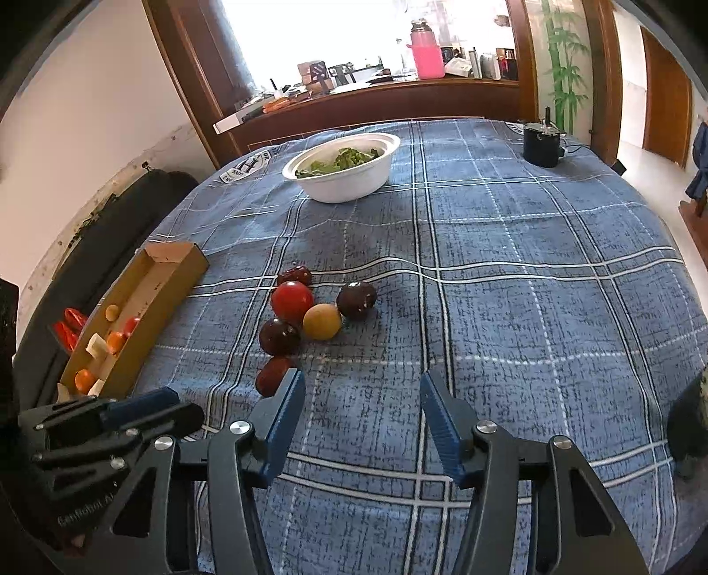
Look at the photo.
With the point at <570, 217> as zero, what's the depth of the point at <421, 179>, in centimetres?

11

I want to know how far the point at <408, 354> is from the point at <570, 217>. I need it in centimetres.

22

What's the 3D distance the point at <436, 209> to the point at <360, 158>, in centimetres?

11

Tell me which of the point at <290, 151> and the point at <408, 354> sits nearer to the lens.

point at <408, 354>

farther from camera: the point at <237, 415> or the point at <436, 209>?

point at <436, 209>

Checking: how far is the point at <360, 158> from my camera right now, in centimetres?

30

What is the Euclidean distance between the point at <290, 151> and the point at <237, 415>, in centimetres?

54

